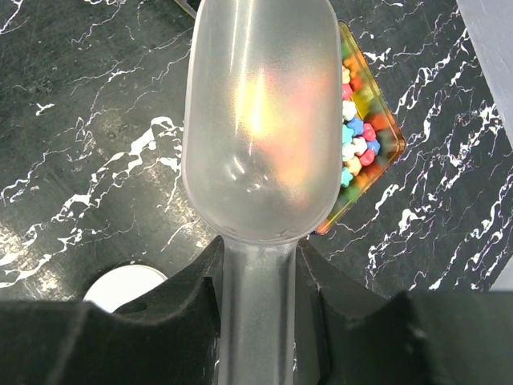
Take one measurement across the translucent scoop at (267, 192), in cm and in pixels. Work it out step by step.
True span ~ 5.5 cm
Opposite edges: (187, 192), (337, 192)
Span in the image = 337 - 187 = 150 px
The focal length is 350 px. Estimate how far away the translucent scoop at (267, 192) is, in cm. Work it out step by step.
Distance from the camera = focal length * true span / span in the image = 350 * 5.5 / 150 = 12.8 cm
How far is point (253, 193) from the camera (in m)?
0.124
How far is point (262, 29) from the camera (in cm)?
12.2
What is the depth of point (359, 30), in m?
0.447
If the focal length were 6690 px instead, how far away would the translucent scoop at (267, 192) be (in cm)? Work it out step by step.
Distance from the camera = focal length * true span / span in the image = 6690 * 5.5 / 150 = 245.3 cm
